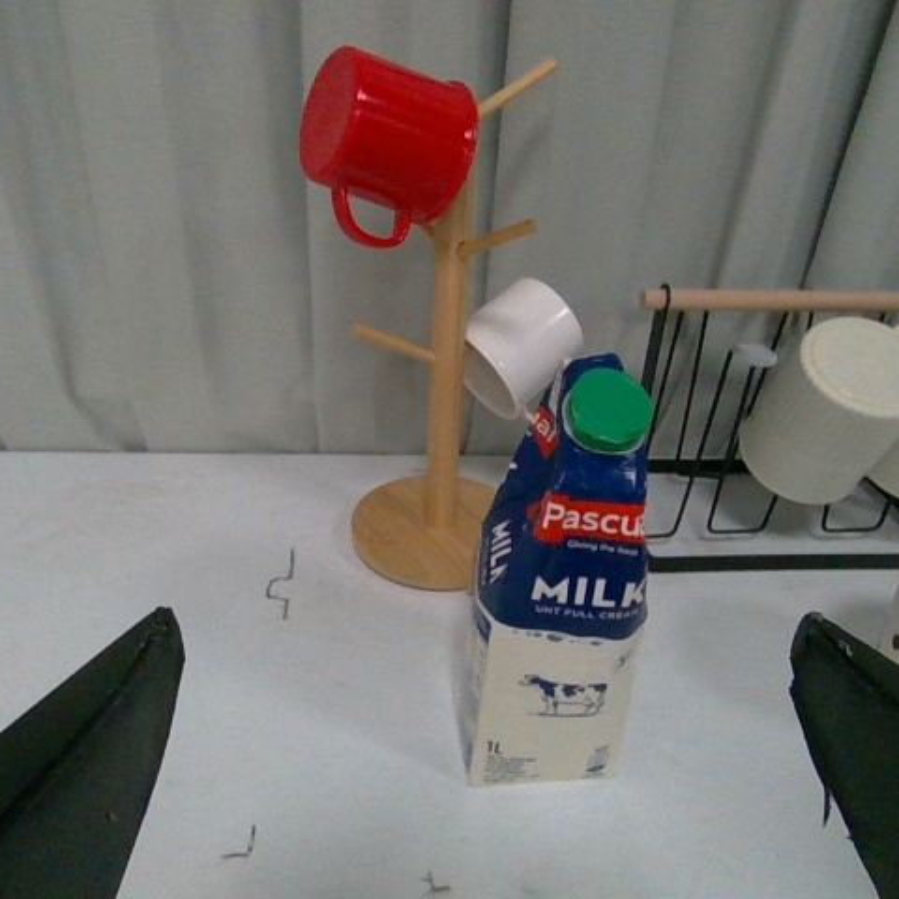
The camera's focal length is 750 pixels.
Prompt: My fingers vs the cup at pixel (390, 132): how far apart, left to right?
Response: 1.5 cm to the left

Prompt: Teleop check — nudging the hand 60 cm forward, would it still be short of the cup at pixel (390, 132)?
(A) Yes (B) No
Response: (B)

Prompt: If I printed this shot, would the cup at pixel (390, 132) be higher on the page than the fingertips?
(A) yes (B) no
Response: (A)

